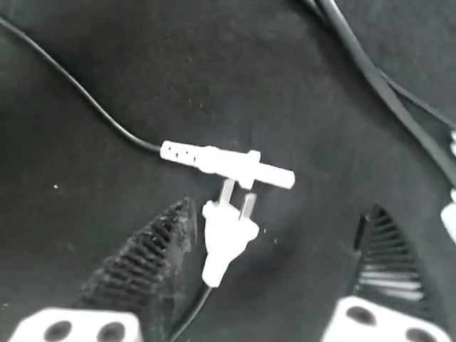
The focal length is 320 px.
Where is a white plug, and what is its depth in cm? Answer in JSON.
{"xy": [230, 229], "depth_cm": 14.1}
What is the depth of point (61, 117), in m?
0.130
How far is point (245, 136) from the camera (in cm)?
14.0
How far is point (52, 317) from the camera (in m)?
0.072
